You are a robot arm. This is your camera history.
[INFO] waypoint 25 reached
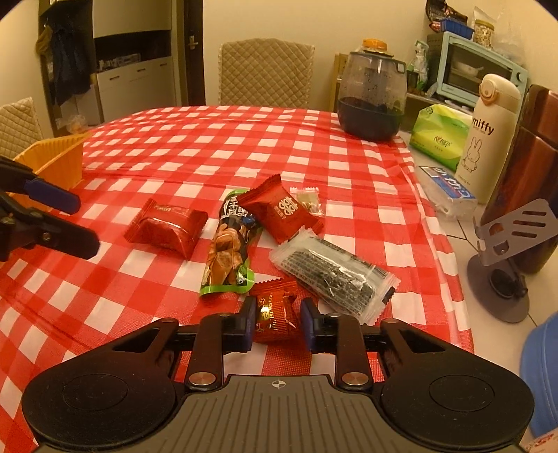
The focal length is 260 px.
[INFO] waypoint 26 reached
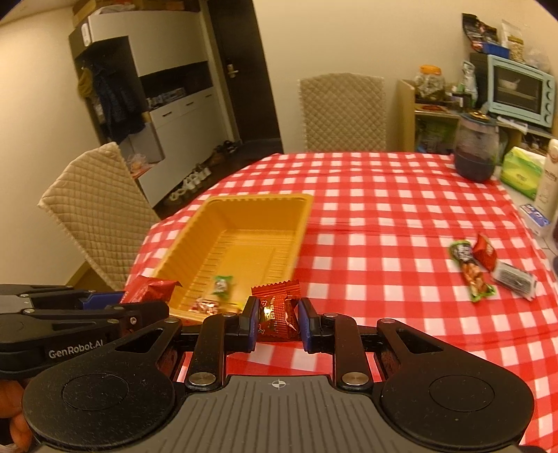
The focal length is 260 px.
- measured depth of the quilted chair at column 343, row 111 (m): 1.154
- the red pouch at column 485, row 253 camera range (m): 0.318
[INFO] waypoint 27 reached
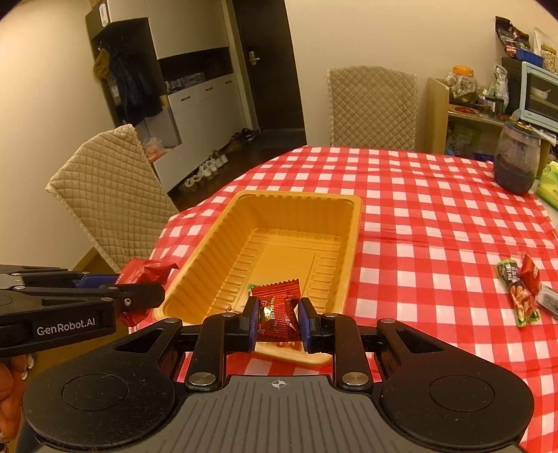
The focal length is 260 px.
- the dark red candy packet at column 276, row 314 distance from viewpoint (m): 0.133
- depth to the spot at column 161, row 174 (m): 2.040
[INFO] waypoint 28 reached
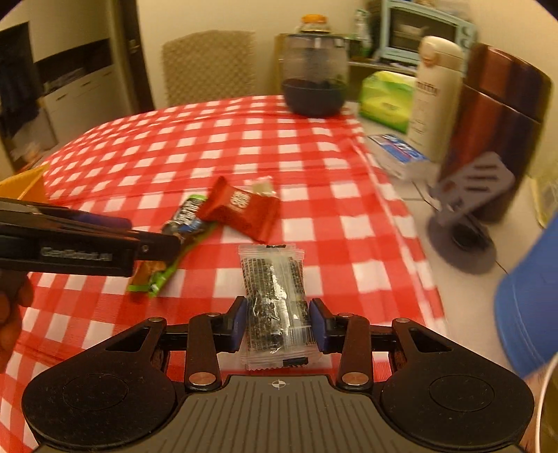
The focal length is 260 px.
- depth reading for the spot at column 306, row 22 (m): 0.844
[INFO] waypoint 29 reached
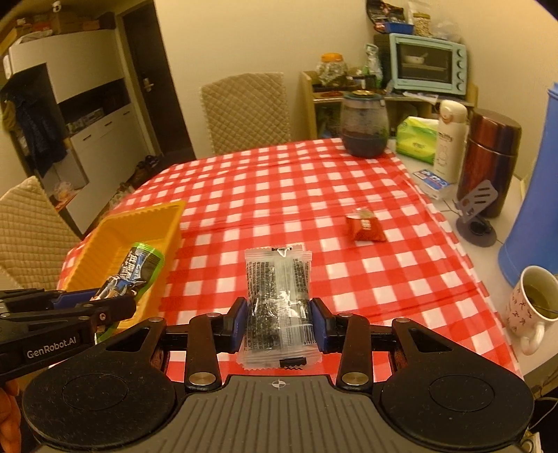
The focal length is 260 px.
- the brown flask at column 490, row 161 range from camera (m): 0.336
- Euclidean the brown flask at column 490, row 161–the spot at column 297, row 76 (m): 1.237
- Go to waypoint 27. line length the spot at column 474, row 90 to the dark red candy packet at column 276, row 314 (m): 1.353
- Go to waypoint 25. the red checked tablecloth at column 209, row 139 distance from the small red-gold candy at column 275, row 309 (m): 0.360
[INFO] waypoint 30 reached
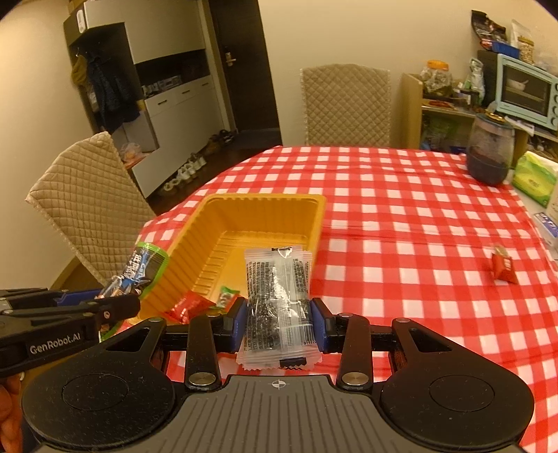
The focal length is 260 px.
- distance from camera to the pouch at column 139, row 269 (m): 0.199
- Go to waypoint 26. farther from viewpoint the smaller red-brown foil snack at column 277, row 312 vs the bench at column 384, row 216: bench
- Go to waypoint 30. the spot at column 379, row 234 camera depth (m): 0.414
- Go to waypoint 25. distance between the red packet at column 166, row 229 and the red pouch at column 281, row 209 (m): 0.096
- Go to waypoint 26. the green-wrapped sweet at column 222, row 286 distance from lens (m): 0.391
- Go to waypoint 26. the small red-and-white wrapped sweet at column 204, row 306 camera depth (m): 0.363
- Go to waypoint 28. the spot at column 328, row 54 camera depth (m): 0.355
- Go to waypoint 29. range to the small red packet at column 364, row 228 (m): 0.395
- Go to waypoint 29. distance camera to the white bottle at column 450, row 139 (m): 0.436
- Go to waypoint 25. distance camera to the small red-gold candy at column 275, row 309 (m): 0.134
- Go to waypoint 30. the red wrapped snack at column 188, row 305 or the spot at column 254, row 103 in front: red wrapped snack at column 188, row 305
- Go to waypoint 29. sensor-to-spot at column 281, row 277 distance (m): 0.151
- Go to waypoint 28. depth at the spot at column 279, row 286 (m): 0.146
